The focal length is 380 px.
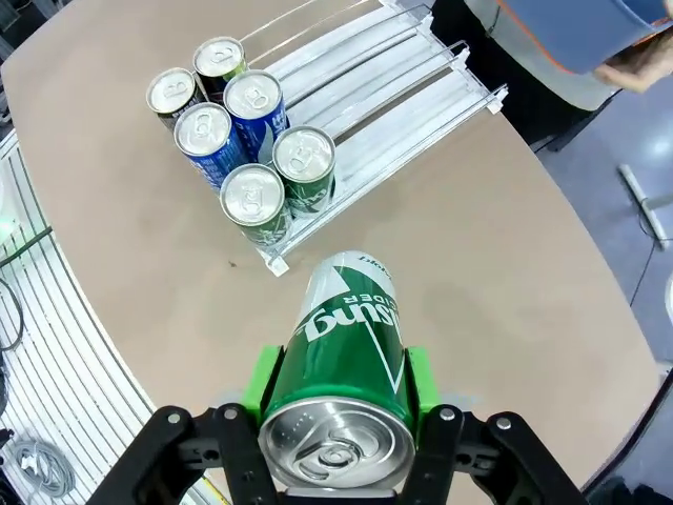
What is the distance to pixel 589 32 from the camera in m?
0.19

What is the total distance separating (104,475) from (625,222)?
2104 mm

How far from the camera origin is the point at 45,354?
52.4 cm

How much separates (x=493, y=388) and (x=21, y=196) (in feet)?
2.86

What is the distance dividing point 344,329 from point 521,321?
391mm

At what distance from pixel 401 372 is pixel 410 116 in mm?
404

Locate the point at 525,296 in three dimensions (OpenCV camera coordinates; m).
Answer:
(0.242, 0.044, 0.441)

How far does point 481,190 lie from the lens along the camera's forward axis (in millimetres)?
452

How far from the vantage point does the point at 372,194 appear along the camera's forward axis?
44.4 centimetres

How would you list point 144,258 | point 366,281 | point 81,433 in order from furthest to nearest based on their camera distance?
point 81,433, point 144,258, point 366,281

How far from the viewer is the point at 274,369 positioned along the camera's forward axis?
0.426ft

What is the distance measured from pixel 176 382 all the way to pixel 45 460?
0.43 m

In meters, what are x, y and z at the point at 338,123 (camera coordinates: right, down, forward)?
(0.003, -0.169, 0.446)

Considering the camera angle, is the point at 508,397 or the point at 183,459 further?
the point at 508,397

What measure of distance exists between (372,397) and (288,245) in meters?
0.34

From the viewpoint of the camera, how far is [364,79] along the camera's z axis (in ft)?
1.49

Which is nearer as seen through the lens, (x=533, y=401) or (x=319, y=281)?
(x=319, y=281)

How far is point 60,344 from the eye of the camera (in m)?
0.53

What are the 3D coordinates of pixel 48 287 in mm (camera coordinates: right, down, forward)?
(-509, 47, 536)

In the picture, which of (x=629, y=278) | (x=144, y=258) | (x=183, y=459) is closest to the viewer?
(x=183, y=459)

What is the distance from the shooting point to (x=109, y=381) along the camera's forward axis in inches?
20.82

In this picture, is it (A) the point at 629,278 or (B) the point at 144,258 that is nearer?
(B) the point at 144,258

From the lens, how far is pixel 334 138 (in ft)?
1.46
